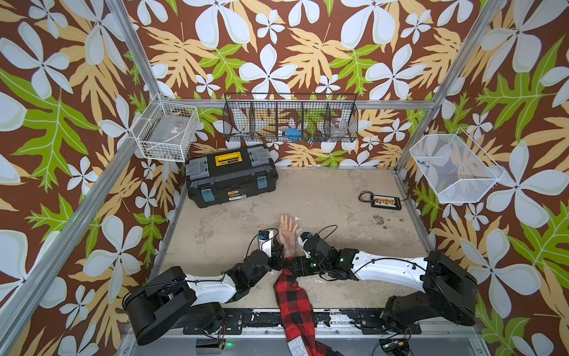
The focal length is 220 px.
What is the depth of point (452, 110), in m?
0.869
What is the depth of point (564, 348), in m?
0.508
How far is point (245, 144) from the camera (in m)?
1.142
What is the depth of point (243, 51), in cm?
80.0
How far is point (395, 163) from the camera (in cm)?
125.0
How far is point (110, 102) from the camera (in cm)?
68.7
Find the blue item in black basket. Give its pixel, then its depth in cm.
(294, 135), 95.8 cm
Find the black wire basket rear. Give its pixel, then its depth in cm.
(265, 117), 99.2 cm
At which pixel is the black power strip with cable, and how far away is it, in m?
(386, 202), 1.070 m
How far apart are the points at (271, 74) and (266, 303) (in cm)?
88.3
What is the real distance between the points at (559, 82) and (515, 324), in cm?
64.8
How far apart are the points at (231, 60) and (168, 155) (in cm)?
42.7
